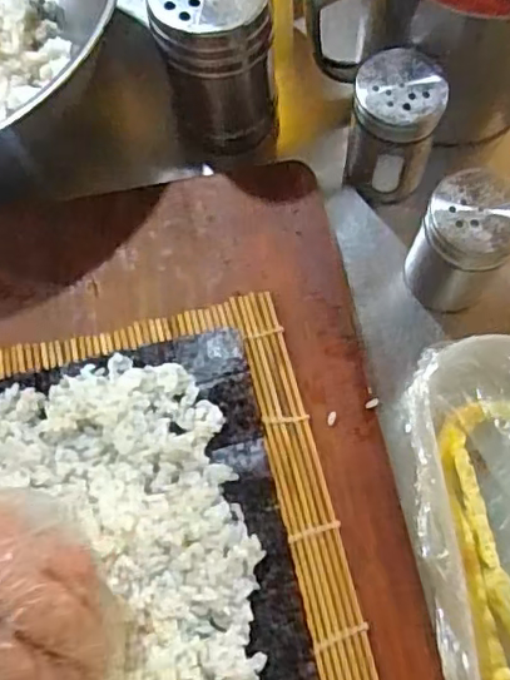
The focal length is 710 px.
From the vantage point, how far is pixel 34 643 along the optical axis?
11.16 inches

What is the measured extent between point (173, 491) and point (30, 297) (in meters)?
0.129

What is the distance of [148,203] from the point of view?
0.392 metres

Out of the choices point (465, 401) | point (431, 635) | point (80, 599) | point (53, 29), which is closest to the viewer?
point (80, 599)

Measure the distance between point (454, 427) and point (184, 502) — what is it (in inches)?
5.44

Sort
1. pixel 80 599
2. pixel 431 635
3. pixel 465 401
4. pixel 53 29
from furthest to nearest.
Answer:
pixel 53 29, pixel 465 401, pixel 431 635, pixel 80 599

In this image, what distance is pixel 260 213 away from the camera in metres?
0.388

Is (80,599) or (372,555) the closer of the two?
(80,599)

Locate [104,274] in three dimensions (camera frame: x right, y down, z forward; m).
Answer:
(-0.079, -0.035, 0.383)

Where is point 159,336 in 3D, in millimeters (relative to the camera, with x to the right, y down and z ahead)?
(-48, -3, 370)

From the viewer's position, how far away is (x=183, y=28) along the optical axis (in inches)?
13.11

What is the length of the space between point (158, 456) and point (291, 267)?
0.118 meters

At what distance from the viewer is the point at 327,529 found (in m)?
0.339

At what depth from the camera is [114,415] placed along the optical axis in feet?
1.146

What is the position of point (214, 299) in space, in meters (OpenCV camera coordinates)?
(-0.020, -0.022, 0.375)

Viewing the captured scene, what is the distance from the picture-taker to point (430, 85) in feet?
1.099

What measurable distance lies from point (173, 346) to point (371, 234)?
132 mm

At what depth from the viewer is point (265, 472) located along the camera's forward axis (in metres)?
0.346

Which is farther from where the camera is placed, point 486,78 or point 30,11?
point 30,11

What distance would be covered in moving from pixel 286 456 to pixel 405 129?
172 millimetres

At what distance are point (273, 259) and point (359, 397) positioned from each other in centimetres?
8.7

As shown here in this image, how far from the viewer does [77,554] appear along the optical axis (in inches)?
11.74
